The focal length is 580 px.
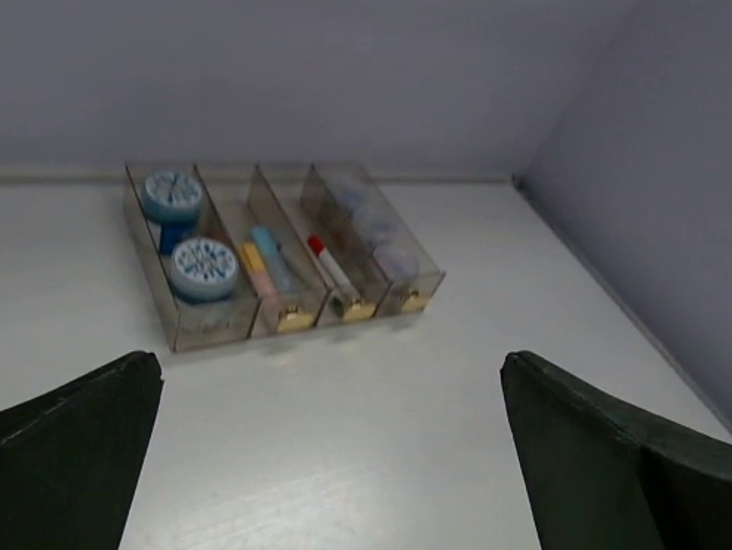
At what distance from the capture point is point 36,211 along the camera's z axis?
0.60 metres

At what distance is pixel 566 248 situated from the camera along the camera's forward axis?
0.96 m

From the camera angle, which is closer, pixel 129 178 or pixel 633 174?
pixel 129 178

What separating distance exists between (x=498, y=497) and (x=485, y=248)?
0.40m

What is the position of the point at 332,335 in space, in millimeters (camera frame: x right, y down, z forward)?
(-36, 67, 632)

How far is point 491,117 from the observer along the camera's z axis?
95.7 cm

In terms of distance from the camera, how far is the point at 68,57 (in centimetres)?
59.8

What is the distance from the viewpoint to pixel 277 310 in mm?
567

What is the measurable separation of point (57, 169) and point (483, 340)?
54.6cm

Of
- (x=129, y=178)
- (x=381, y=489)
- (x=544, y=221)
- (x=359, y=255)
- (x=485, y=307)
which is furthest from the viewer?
(x=544, y=221)

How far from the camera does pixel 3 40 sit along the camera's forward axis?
560 millimetres

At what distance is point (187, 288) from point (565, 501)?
46.3 cm

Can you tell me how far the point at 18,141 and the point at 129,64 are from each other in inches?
5.94

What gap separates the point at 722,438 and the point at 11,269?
0.86 meters

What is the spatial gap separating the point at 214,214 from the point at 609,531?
1.912ft

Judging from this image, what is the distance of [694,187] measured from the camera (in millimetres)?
849

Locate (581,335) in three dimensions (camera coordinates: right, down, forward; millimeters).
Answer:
(296, 84, 797)

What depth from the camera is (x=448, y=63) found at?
83.4 cm

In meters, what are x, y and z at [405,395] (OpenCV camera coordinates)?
(0.041, 0.127, 0.610)

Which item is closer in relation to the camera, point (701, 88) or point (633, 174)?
point (701, 88)

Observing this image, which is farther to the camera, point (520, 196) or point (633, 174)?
point (520, 196)

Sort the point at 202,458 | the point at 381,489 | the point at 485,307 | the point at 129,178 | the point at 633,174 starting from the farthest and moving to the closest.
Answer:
the point at 633,174 → the point at 485,307 → the point at 129,178 → the point at 381,489 → the point at 202,458

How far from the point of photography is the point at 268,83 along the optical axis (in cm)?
72.8
